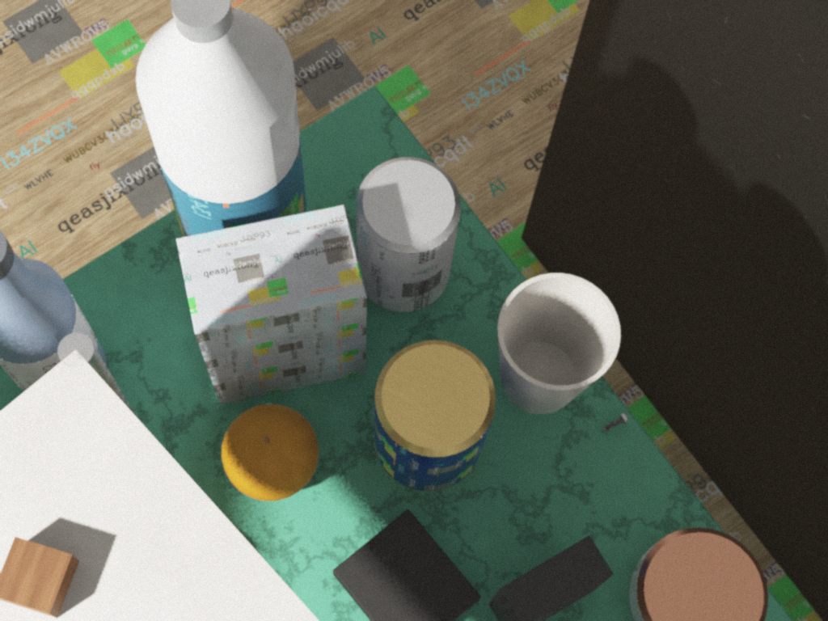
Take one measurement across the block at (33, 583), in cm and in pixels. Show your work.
Physical size ≈ 2.8 cm
Edges: (25, 608), (46, 547)
Size in pixels = √((46 - 25)² + (608 - 547)²) = 65 px
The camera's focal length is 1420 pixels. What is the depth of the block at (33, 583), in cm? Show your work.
Distance = focal length × physical size / size in pixels = 1420 × 2.8 / 65 = 61.2 cm
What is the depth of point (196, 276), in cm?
83.4
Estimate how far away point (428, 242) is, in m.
0.886
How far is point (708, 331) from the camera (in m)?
1.407
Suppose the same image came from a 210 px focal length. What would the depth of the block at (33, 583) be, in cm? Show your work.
Distance = focal length × physical size / size in pixels = 210 × 2.8 / 65 = 9.0 cm
